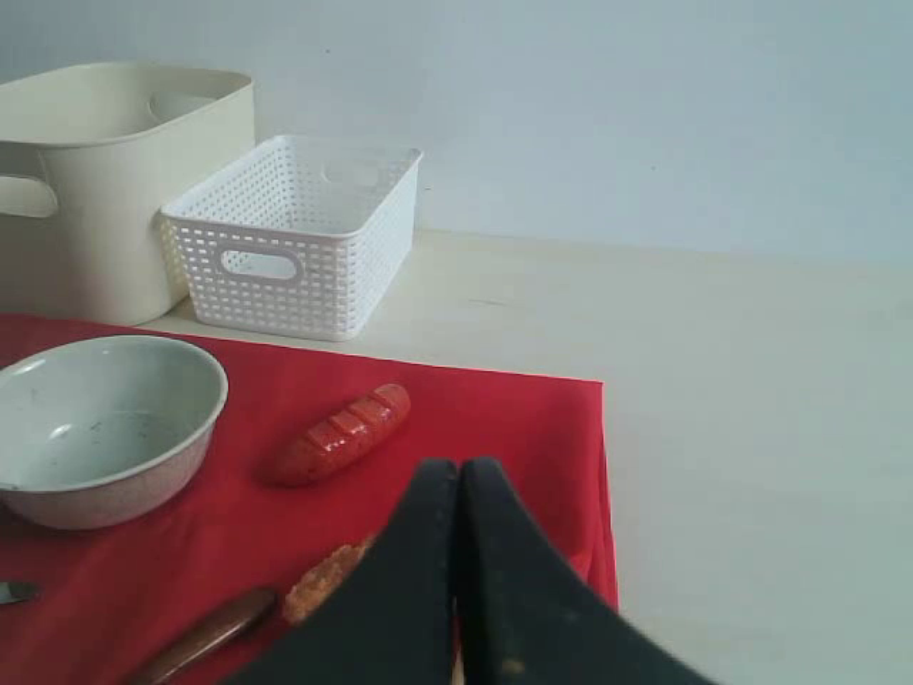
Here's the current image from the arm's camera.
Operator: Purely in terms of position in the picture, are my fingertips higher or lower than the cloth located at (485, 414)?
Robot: The fingertips are lower in the picture.
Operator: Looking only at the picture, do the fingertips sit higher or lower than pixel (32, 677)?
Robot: The fingertips are higher in the picture.
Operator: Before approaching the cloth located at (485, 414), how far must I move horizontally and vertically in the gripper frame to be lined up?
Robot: You'd move 0.021 m right and 0.134 m down.
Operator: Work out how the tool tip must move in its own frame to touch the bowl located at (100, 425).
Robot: The gripper should go 0.201 m left, 0.129 m down and 0.261 m forward.
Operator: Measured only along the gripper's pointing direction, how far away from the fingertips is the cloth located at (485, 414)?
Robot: I'd say 0.281 m.
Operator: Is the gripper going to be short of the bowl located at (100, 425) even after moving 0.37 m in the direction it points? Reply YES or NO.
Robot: NO
